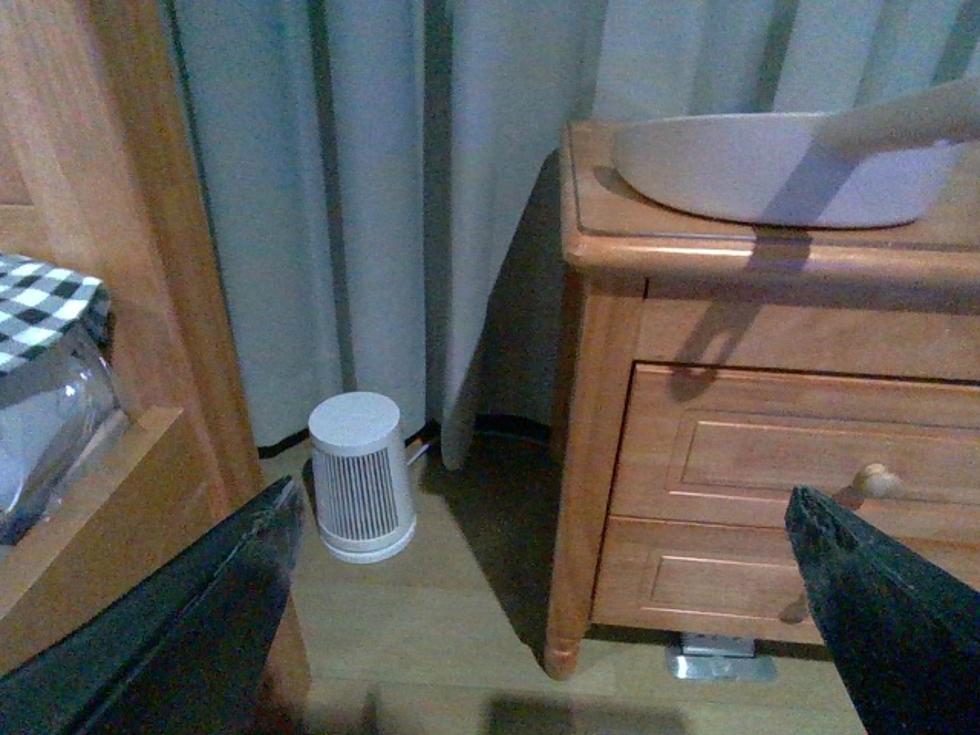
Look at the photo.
To grasp the black-and-white checked cover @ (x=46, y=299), the jaws have to slide left.
Only counting the approach direction, the black-and-white checked cover is forward of the fingertip plane by 20.1 centimeters.
